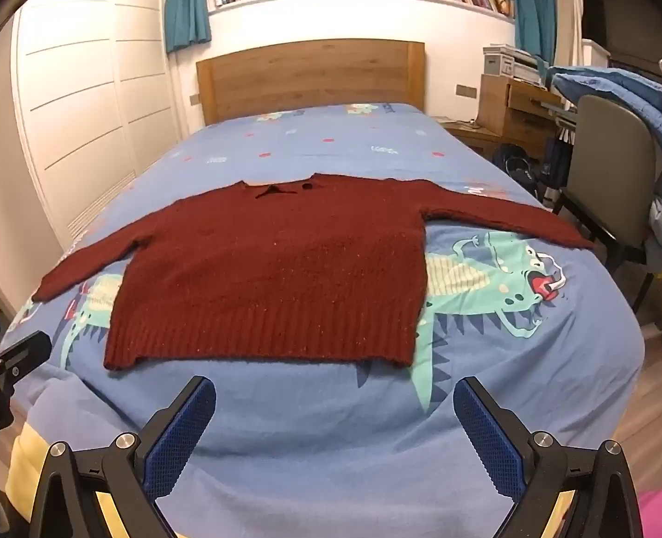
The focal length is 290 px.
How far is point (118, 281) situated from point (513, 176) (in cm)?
193.4

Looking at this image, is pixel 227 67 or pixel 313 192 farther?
pixel 227 67

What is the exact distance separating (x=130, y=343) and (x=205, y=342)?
0.123 metres

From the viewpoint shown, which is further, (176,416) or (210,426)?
(210,426)

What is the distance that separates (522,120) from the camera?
1366 mm

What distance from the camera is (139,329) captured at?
32.5 centimetres

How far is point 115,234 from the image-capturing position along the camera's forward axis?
0.538 meters

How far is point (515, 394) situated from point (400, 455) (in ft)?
0.473

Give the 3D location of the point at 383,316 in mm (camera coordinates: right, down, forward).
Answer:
(59, 53, 314)

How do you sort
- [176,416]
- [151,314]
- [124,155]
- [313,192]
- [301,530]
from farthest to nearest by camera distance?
[124,155], [313,192], [151,314], [301,530], [176,416]

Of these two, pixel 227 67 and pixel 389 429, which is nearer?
pixel 389 429

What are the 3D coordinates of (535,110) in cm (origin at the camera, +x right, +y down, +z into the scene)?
(126.9, -104.5, 125.3)

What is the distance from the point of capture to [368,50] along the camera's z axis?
1.491 m

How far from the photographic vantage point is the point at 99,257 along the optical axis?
1.552ft

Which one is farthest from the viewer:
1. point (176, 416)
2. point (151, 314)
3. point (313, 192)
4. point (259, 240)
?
point (313, 192)

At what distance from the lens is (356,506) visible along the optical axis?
0.642ft

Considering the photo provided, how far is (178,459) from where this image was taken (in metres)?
0.067

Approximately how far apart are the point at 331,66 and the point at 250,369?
1.959 m

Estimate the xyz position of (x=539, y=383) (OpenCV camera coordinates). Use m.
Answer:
(0.240, 0.126, 0.245)

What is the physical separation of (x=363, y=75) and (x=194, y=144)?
1.182 metres

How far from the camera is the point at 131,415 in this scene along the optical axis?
254 millimetres

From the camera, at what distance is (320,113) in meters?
1.508

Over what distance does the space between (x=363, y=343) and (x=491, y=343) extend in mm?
155
